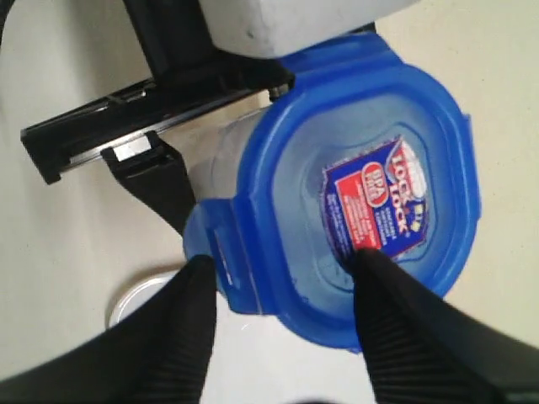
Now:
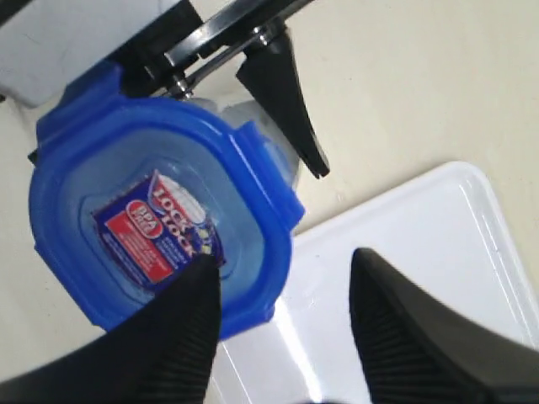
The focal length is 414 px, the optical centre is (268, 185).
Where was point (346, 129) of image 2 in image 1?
hidden
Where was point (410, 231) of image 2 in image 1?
hidden
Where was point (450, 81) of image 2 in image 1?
hidden
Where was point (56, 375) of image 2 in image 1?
on the gripper
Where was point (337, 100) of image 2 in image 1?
hidden
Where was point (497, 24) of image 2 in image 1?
[475, 114]
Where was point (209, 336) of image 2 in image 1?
on the gripper
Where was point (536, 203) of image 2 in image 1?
[460, 280]
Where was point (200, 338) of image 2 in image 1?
on the gripper
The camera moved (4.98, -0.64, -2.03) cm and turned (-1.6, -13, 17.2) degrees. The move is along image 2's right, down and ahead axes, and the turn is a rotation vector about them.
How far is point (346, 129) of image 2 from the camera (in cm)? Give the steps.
In image 1: hidden, so can't triangulate
Depth by eye ≈ 33.1 cm
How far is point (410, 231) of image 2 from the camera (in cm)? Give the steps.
In image 1: hidden, so can't triangulate
Depth by eye ≈ 34.5 cm
